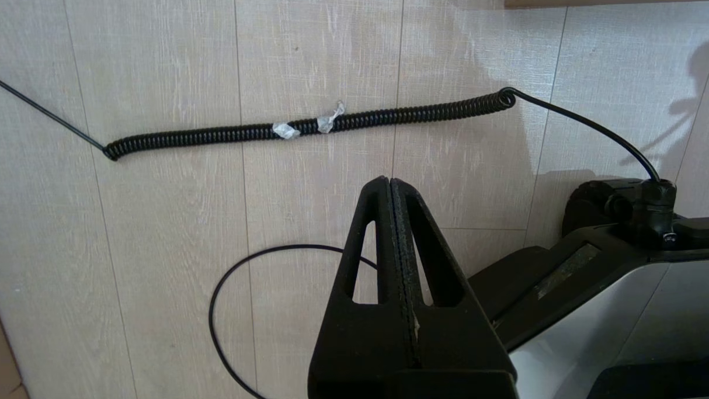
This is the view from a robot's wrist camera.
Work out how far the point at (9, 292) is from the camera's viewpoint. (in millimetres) About 569 millimetres
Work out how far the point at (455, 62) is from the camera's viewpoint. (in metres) About 0.474 metres
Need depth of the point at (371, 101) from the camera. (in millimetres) About 489 millimetres
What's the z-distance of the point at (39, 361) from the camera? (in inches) About 24.1 inches
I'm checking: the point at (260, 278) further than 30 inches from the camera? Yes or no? No
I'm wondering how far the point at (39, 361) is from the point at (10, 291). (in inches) About 5.3 inches
